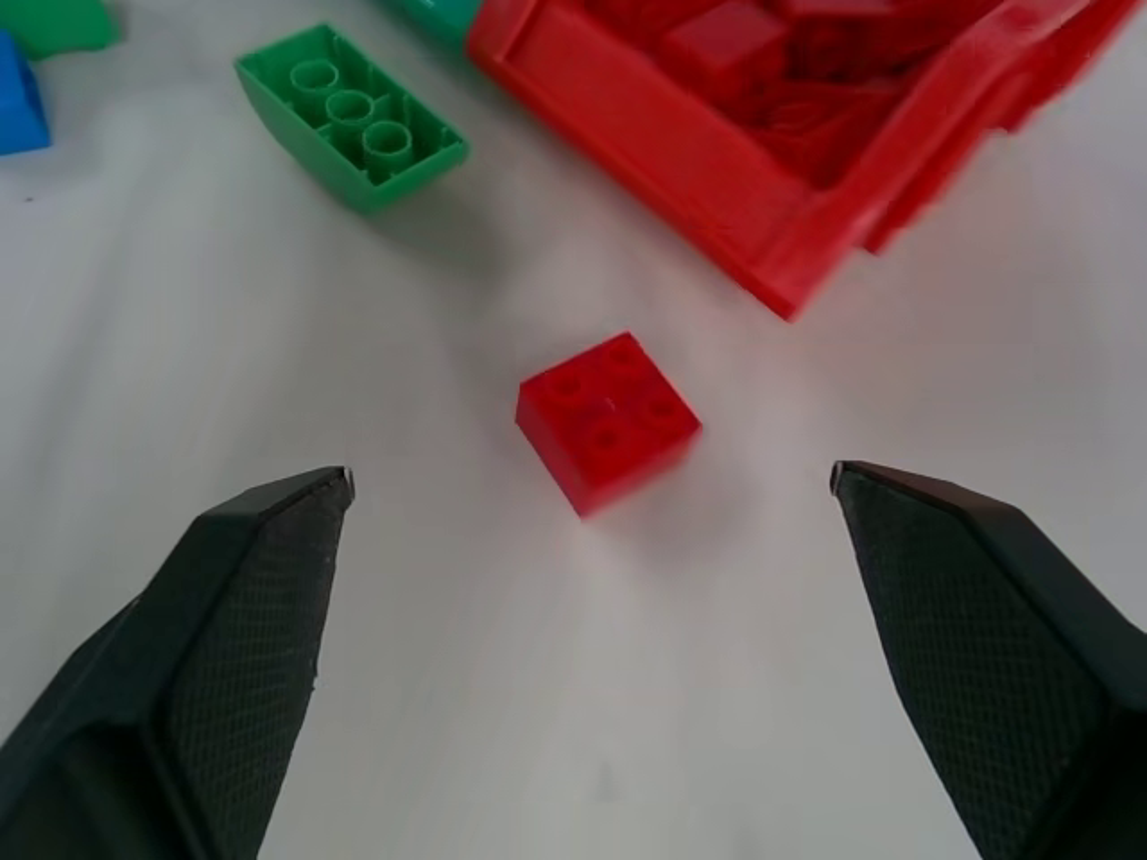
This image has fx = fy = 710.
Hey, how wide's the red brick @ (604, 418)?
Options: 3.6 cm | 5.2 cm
3.6 cm
